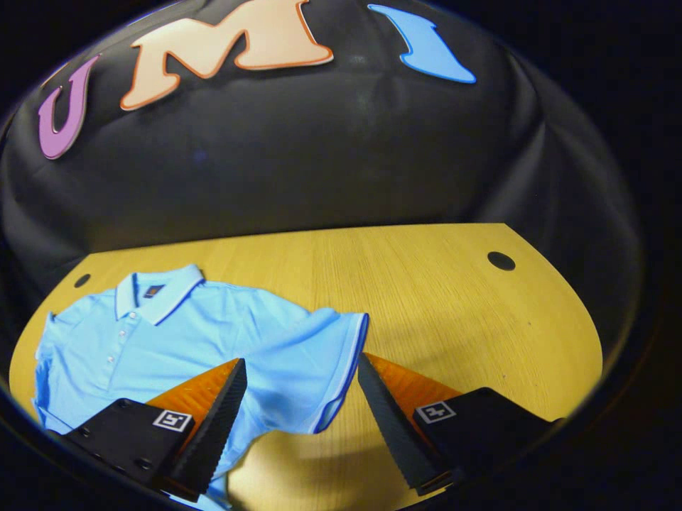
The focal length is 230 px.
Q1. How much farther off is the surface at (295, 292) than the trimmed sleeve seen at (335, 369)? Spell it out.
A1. Four inches.

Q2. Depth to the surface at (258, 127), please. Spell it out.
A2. Eleven inches.

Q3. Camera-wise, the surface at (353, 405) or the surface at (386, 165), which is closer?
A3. The surface at (353, 405).

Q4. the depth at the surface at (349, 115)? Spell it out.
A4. Twelve inches.

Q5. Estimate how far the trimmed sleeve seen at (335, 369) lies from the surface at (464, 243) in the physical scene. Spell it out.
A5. Thirteen inches.

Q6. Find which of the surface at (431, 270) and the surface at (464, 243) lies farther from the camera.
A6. The surface at (464, 243).

